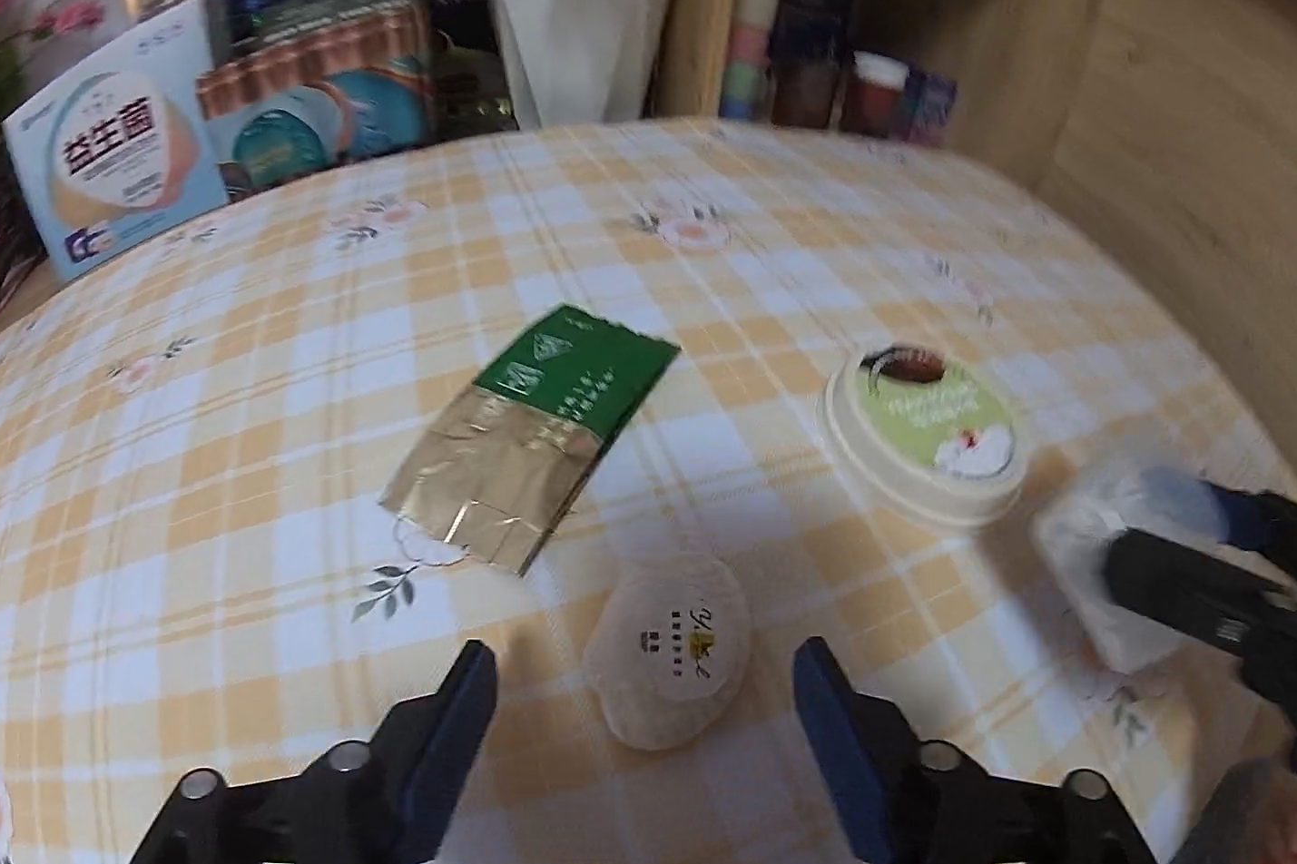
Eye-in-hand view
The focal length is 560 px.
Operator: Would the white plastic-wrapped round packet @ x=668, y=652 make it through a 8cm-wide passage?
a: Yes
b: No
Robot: a
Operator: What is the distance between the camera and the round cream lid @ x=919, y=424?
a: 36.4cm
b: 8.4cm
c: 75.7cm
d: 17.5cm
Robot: d
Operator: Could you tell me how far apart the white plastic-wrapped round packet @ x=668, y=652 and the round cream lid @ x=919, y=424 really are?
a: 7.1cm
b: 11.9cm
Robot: b
